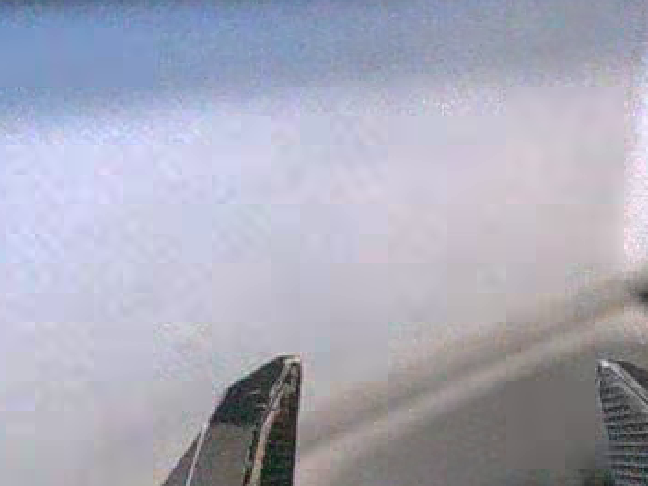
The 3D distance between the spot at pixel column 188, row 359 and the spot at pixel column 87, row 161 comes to 0.137 m.
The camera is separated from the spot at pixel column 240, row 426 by 0.091 m.
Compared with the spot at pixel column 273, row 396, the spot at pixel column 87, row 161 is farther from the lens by 0.302 m.
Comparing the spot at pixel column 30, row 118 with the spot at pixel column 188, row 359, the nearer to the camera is the spot at pixel column 30, row 118.
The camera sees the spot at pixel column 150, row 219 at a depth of 0.429 m.
